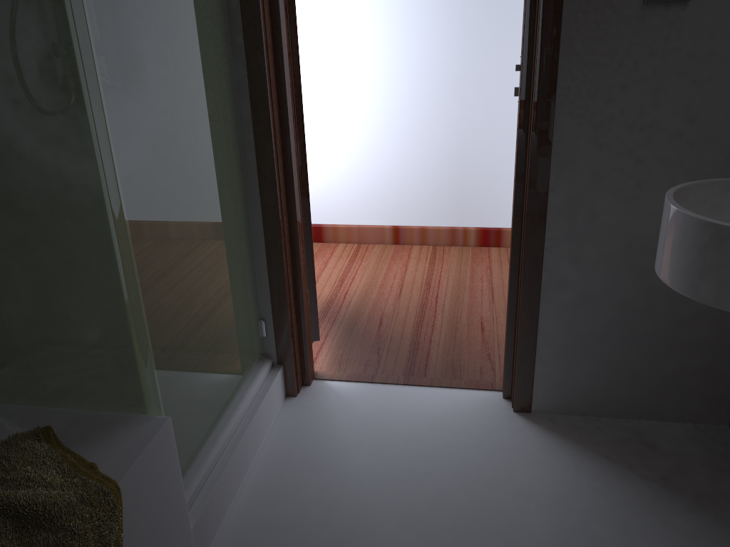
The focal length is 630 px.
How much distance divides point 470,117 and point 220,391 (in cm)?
212

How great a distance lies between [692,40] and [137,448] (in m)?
1.63

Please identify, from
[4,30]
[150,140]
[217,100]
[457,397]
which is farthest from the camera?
[457,397]

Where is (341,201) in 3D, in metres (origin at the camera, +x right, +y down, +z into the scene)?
(-0.14, -0.41, 3.61)

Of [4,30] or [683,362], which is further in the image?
[683,362]

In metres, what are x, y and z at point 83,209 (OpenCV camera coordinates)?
(-0.55, -0.12, 1.24)

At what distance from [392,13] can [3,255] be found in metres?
2.42

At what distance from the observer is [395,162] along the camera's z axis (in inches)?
136

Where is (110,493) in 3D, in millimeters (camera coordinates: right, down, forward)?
(-458, 397, 1137)

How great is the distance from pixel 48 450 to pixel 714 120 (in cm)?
176

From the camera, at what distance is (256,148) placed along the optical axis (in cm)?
191

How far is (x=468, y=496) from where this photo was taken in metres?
1.76

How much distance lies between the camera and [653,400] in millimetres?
2008

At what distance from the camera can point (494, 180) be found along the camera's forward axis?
341 centimetres

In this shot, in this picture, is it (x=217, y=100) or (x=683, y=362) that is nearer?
(x=217, y=100)

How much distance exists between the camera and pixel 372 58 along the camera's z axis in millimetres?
3275

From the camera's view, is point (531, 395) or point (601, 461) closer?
point (601, 461)

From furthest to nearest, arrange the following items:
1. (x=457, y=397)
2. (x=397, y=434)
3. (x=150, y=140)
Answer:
(x=457, y=397) → (x=397, y=434) → (x=150, y=140)

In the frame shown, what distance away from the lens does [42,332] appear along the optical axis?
137cm

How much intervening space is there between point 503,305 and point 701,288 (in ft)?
5.31

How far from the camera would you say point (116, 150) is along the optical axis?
4.10ft

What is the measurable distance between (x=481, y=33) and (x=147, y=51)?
2.19 m

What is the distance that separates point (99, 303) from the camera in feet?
4.32
